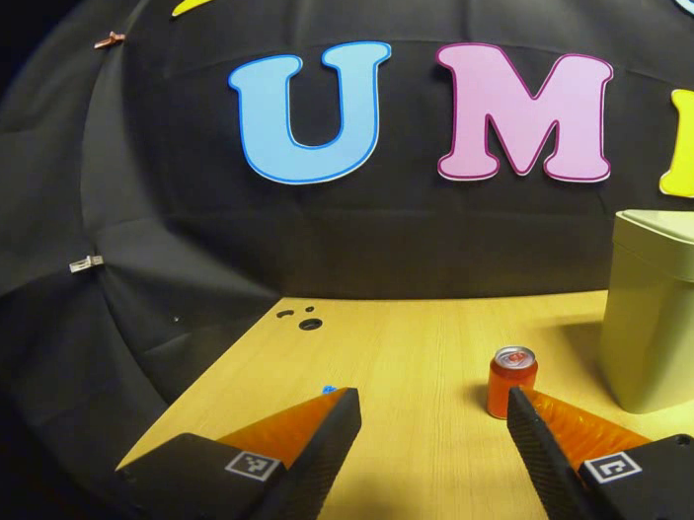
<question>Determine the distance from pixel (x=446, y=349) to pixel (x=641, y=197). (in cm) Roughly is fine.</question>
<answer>56cm.</answer>
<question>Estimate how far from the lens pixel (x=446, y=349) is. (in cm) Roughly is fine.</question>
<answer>53cm.</answer>
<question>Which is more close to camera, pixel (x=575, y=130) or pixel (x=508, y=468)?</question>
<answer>Pixel (x=508, y=468).</answer>
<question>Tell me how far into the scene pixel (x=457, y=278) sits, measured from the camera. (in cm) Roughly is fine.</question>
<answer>65cm.</answer>
